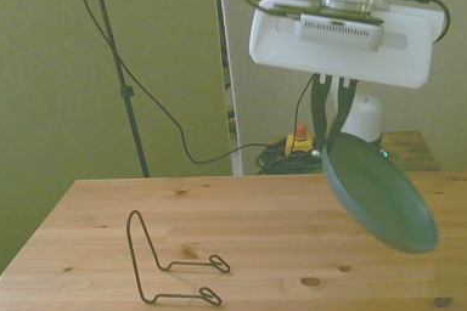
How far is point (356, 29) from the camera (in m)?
0.498
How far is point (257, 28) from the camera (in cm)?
51.3
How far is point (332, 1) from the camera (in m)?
0.477
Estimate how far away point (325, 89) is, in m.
0.539
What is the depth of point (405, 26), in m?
0.484
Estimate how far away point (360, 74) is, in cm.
51.7
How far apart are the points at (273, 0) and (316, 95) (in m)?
0.111
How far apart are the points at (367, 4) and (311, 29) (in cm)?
6.2
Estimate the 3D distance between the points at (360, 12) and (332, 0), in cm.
3.1
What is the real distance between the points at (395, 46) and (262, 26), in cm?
14.4
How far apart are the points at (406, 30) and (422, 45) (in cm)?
2.2
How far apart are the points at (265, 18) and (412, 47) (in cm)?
15.8
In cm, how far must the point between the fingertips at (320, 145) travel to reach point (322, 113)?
4.5
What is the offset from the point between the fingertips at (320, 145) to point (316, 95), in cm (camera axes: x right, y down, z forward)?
-0.7, -5.2, -4.0
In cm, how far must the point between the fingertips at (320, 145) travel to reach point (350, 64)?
10.8
